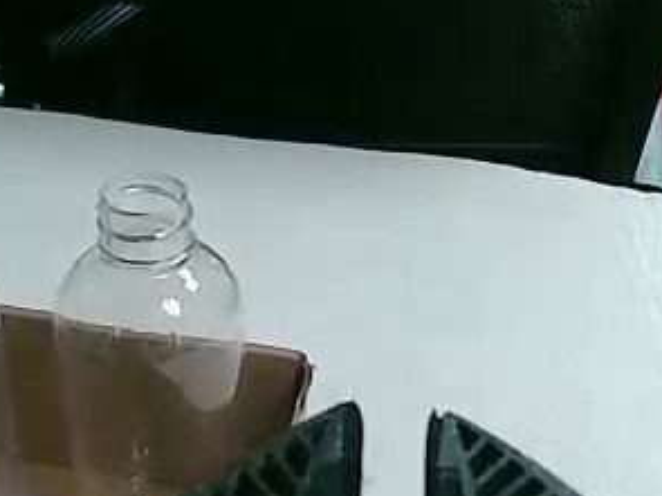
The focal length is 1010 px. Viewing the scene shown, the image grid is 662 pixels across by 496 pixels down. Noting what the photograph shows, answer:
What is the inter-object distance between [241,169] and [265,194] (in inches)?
1.02

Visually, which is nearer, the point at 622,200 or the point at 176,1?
the point at 622,200

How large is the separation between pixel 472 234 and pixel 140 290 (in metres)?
0.242

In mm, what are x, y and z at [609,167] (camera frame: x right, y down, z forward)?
(185, -54, 662)

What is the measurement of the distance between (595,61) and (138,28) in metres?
0.295

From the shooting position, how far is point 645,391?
364 millimetres

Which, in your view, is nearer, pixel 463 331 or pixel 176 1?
pixel 463 331

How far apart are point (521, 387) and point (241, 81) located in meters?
0.384

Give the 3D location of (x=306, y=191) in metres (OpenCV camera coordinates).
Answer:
(-0.011, -0.026, 0.475)

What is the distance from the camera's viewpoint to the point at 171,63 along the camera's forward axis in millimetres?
690

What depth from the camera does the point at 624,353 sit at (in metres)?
0.383

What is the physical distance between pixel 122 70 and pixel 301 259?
1.085 ft

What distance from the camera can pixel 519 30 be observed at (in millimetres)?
608

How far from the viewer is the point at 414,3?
0.614m

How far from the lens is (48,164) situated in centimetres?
49.1

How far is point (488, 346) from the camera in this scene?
1.252 feet

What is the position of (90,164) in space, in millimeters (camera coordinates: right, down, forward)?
(-113, -39, 493)

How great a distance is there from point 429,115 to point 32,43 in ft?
0.895

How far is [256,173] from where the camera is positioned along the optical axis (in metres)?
0.485

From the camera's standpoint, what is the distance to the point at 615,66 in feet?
1.998
